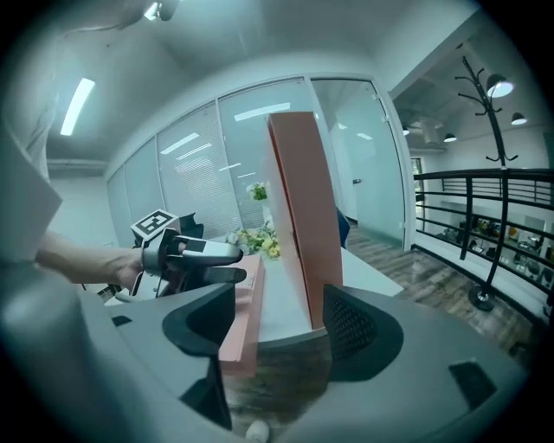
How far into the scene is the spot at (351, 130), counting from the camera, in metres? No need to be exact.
1.7
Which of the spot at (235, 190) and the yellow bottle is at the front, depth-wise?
Yellow bottle not found
